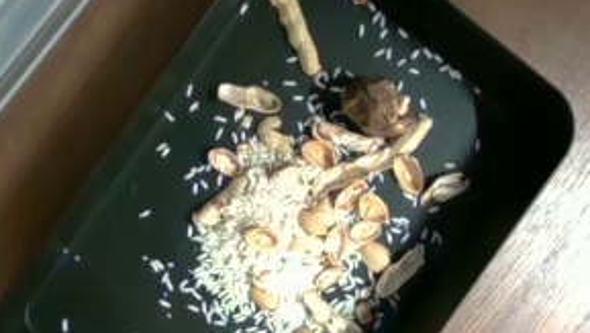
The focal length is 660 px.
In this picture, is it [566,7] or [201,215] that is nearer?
[201,215]

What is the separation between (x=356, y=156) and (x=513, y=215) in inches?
3.46

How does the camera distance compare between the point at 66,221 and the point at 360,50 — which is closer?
the point at 66,221

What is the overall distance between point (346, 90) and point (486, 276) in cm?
13.4

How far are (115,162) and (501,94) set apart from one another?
211 millimetres

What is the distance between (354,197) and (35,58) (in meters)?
0.183

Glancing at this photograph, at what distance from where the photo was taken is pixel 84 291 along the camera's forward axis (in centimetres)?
34.2

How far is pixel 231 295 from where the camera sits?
13.99 inches

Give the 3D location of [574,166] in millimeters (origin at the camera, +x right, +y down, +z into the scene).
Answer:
(158, 0, 394)

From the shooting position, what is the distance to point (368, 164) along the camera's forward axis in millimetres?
364

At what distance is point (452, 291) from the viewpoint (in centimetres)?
36.1

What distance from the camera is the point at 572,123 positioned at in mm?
352

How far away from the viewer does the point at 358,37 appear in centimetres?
36.5

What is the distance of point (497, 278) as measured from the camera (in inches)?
15.24

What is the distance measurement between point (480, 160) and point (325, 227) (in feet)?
0.312

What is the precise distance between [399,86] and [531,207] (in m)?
0.105

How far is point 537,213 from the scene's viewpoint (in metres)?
0.391

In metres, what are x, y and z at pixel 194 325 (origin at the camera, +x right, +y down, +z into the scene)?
(-0.054, 0.086, 0.353)

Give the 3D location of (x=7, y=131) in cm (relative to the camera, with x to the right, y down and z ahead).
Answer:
(-15.1, -1.8, 33.6)

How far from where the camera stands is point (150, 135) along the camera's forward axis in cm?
34.7
